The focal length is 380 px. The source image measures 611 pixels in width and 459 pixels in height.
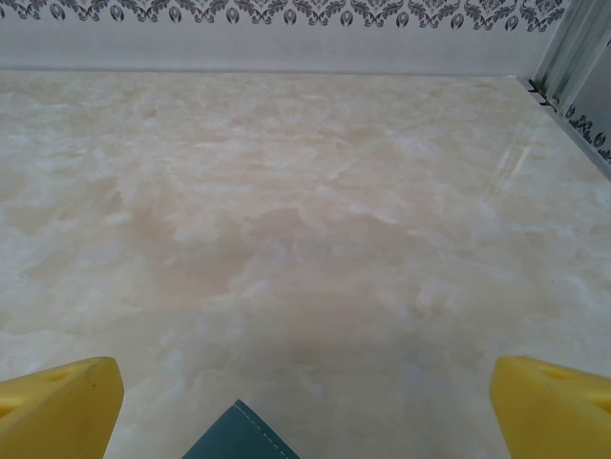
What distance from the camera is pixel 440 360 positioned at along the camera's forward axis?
0.605 feet

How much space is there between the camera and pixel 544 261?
230 millimetres

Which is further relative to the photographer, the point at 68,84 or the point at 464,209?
the point at 68,84

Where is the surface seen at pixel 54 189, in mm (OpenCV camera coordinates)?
(-176, -31, 260)

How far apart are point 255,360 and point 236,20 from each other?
1.176 feet

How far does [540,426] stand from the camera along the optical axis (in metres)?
0.076

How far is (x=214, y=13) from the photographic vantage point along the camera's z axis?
15.30 inches

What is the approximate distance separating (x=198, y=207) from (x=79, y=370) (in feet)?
0.588

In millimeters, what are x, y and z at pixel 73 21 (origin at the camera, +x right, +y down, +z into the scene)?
(-243, -221, 388)

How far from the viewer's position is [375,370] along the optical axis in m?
0.180

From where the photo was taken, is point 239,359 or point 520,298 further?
point 520,298

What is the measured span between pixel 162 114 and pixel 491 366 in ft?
1.032

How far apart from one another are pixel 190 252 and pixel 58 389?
0.509 feet

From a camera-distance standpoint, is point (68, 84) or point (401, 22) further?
point (401, 22)

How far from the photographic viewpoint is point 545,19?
40.5cm

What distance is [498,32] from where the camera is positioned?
41.1 centimetres

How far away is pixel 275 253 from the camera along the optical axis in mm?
227

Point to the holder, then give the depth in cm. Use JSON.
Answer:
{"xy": [233, 438], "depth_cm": 14.3}
